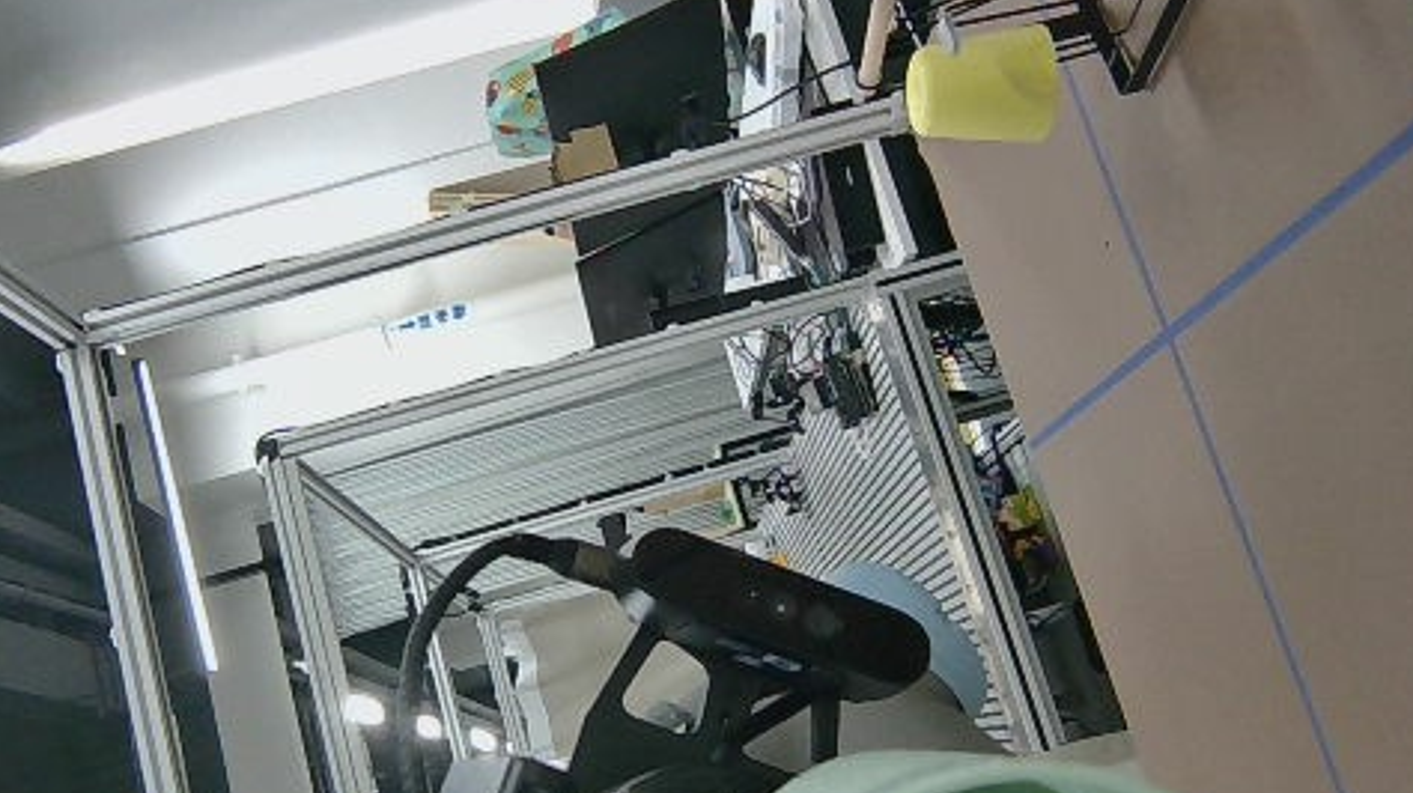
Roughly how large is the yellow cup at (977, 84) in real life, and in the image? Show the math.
Real size ≈ 9.7 cm
Opposite edges: (907, 84), (1059, 84)
Apparent size = 1059 − 907 = 152 px
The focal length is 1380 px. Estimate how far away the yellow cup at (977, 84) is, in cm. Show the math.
Depth = focal length × real size ÷ apparent size = 1380 × 9.7 ÷ 152 = 88.1 cm
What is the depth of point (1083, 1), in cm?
97.7
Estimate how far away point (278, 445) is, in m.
2.289
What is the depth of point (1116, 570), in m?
1.269
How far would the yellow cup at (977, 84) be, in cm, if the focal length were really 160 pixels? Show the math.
Depth = focal length × real size ÷ apparent size = 160 × 9.7 ÷ 152 = 10.2 cm
